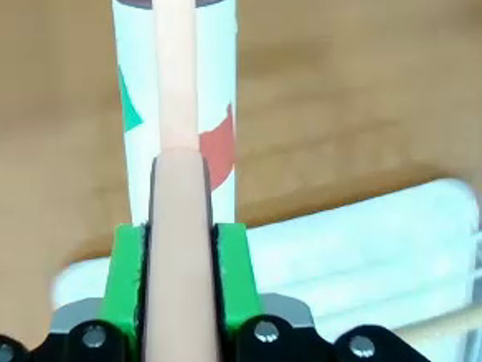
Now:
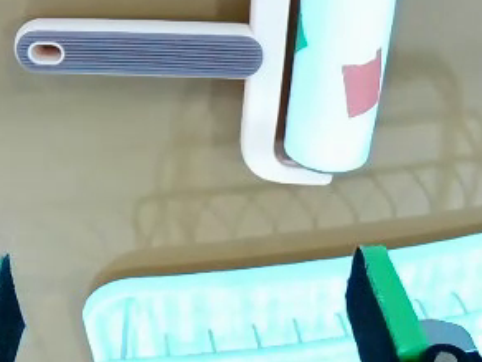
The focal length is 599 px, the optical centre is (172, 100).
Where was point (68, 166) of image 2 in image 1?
[22, 172]
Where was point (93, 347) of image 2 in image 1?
hidden
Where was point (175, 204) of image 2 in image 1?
[113, 194]
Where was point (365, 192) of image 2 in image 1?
[276, 169]
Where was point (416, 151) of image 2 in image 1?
[312, 127]
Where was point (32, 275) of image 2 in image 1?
[12, 266]
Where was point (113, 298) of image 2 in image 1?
[79, 279]
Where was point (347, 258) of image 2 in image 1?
[273, 227]
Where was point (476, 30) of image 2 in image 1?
[342, 16]
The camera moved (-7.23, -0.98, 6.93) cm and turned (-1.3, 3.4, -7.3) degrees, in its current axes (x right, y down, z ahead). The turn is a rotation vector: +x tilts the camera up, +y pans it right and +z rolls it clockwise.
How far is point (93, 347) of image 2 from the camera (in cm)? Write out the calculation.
Match in image 1: hidden, so can't triangulate
Depth by eye: about 36.4 cm
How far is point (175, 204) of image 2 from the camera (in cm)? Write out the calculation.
Match in image 1: (113, 194)
Lens distortion: small
Corrected for the turn = (113, 194) rotated by (1.3, -3.4, 7.3) degrees = (66, 170)
Disparity in x = 66 - 175 = -109 px
Pixels from centre = 66 - 172 = -106 px
Depth = (focal length * move right - pixels from centre * move ahead) / disparity = (599 * (-7.23) - (-106) * 6.93) / (-109) = (-4330.77 - (-734.58)) / (-109) = -3596.19 / (-109) = 33.0 cm
